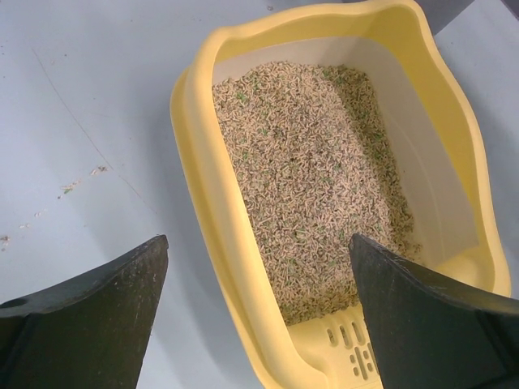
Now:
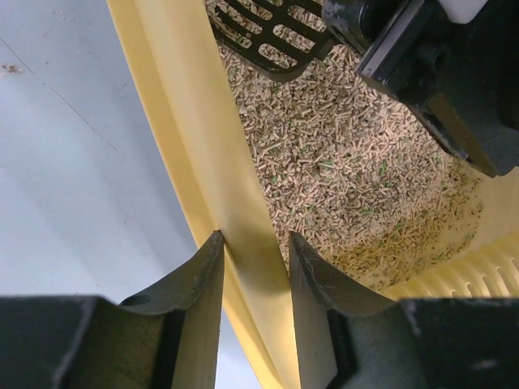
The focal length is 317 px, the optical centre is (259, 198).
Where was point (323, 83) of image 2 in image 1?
[297, 180]
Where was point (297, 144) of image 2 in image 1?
[281, 218]
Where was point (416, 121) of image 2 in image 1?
[360, 203]
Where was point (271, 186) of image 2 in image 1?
[264, 246]
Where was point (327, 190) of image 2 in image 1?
[302, 249]
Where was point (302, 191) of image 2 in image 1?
[285, 248]
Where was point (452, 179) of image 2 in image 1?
[396, 244]
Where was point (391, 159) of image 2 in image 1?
[346, 228]
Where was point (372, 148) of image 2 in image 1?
[331, 220]
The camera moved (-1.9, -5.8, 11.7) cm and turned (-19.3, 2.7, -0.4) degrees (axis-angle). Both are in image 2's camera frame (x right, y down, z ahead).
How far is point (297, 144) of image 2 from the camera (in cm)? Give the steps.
In image 1: (281, 218)
Lens distortion: small
Without the rotation = (281, 218) rotated by (19.3, -2.7, 0.4) degrees = (267, 109)
Parallax in y = 109 − 144 = -35 px
Pixels from centre = 109 − 198 = -89 px
Depth = (focal length × move down − pixels from centre × move ahead) ÷ parallax = (317 × (-5.8) − (-89) × 11.7) ÷ (-35) = (-1838.6 − (-1041.3)) ÷ (-35) = -797.3 ÷ (-35) = 22.8 cm
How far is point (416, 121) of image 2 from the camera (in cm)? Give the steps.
In image 1: (360, 203)
Lens distortion: small
Without the rotation = (360, 203) rotated by (19.3, -2.7, 0.4) degrees = (349, 94)
Parallax in x = 349 − 416 = -67 px
Pixels from centre = 349 − 259 = 90 px
Depth = (focal length × move right − pixels from centre × move ahead) ÷ parallax = (317 × (-1.9) − 90 × 11.7) ÷ (-67) = (-602.3 − 1053) ÷ (-67) = -1655.3 ÷ (-67) = 24.7 cm
